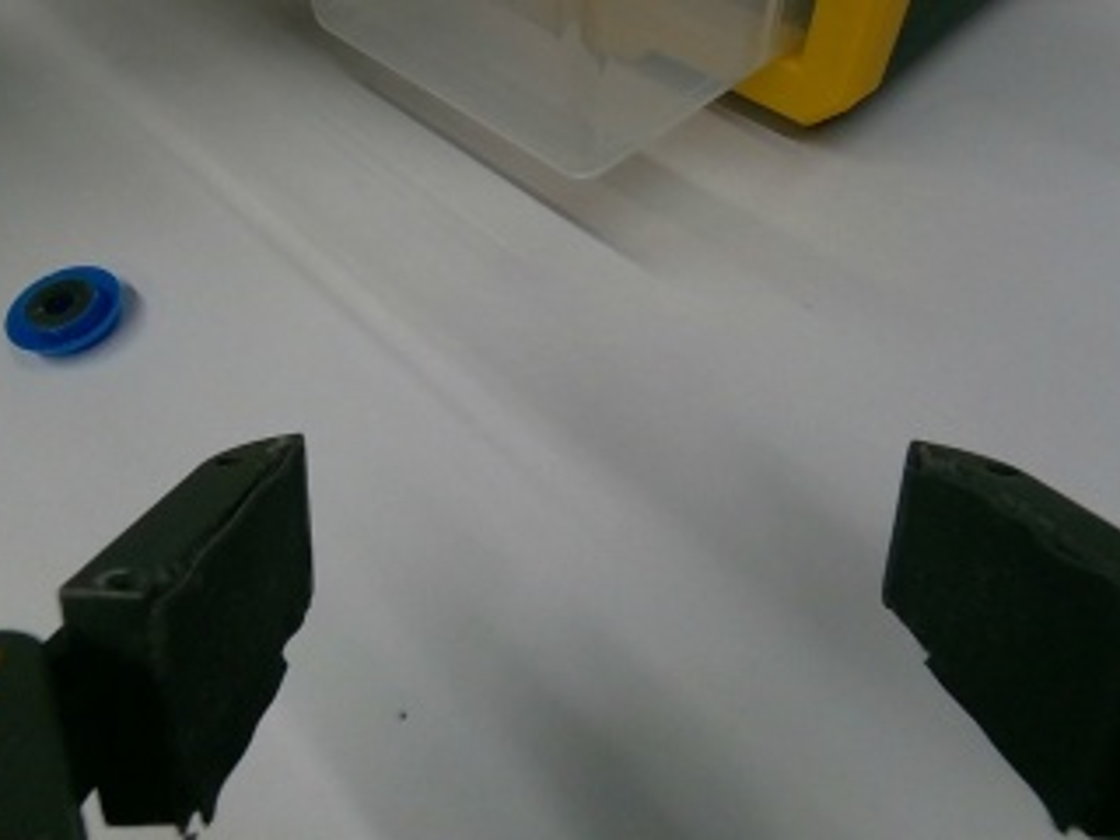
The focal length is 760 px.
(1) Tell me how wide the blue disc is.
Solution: approx. 3.0 centimetres
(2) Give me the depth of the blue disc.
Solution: approx. 20.1 centimetres
